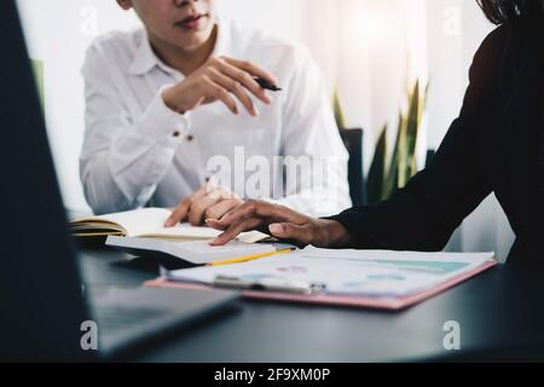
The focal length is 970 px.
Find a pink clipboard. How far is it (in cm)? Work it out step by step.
Location: (337, 299)
Opposite edges: (144, 284), (495, 265)
Size in pixels = √((495 - 144)² + (284 - 265)²) = 352 px
Physical size ≈ 29.8 cm
Distance from the camera = focal length · physical size / size in pixels = 970 · 29.8 / 352 = 82.1 cm
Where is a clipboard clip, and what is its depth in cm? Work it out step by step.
Location: (268, 284)
Opposite edges: (213, 282), (324, 288)
Size in pixels = √((324 - 213)² + (288 - 282)²) = 111 px
Physical size ≈ 9.9 cm
Distance from the camera = focal length · physical size / size in pixels = 970 · 9.9 / 111 = 86.5 cm
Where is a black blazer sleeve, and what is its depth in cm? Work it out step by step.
Location: (444, 175)
Opposite edges: (391, 248), (507, 26)
Size in pixels = √((507 - 391)² + (248 - 26)²) = 250 px
Physical size ≈ 33.5 cm
Distance from the camera = focal length · physical size / size in pixels = 970 · 33.5 / 250 = 130.0 cm
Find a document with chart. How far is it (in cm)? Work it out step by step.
Location: (352, 271)
Opposite edges: (166, 276), (495, 264)
Size in pixels = √((495 - 166)² + (276 - 264)²) = 329 px
Physical size ≈ 31.6 cm
Distance from the camera = focal length · physical size / size in pixels = 970 · 31.6 / 329 = 93.2 cm
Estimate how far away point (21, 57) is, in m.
0.58
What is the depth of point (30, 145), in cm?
58.4
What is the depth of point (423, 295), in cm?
84.6
